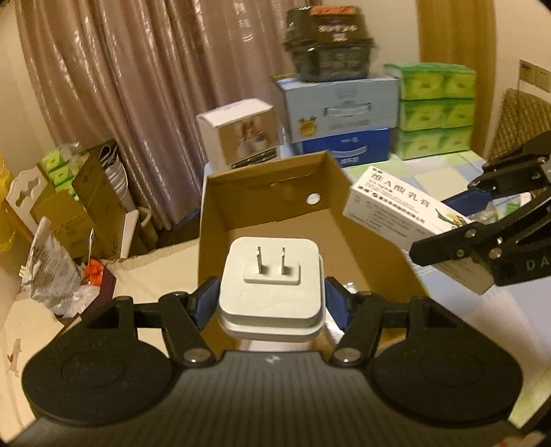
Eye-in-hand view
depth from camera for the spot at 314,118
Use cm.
~51.1 centimetres.
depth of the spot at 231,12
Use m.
~1.023 metres.
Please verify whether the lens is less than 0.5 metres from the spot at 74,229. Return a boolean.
False
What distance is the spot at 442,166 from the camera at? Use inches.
~21.6 inches.
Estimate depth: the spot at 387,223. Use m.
~0.159 metres.
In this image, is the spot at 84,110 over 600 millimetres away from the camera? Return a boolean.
True
